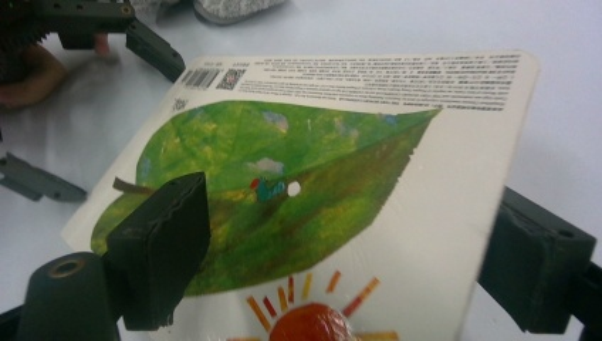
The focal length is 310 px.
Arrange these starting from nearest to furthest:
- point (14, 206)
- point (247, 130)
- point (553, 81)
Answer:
point (247, 130), point (553, 81), point (14, 206)

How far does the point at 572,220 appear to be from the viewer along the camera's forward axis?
5.15 inches

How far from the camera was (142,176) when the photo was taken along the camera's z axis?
156 millimetres

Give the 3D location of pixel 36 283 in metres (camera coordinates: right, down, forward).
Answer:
(-0.049, 0.021, 0.057)

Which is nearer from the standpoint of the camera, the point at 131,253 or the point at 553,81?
the point at 131,253

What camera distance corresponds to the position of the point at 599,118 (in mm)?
148

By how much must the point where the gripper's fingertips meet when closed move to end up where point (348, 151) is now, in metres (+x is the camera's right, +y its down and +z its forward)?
(0.009, -0.013, 0.002)

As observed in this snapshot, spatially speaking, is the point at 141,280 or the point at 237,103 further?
the point at 237,103

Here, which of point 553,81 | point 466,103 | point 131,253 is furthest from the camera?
point 553,81

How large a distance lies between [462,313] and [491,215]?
0.023 metres

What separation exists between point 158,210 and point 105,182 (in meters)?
0.121

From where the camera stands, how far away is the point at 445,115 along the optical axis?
0.347 feet

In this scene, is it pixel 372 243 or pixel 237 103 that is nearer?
pixel 372 243

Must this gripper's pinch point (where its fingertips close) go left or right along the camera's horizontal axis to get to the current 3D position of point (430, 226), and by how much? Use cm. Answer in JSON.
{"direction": "right", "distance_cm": 2.3}

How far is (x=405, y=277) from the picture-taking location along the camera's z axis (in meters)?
0.072

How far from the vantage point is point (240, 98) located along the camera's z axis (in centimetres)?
15.8

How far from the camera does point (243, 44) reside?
216 mm

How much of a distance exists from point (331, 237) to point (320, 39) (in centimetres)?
16.0

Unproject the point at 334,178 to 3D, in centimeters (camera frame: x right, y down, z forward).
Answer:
(1.0, 0.3, 9.5)

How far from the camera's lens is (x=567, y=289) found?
0.204 feet

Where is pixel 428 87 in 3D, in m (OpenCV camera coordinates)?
(0.048, -0.031, 0.115)

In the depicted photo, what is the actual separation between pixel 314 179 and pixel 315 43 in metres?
0.136

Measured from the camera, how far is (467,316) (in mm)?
123

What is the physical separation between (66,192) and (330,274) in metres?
0.157

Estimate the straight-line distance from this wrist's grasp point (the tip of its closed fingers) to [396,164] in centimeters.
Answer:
2.7

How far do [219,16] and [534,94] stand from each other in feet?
0.666

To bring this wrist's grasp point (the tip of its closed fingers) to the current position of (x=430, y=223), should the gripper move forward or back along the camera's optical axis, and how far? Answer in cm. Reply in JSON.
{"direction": "back", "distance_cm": 3.6}
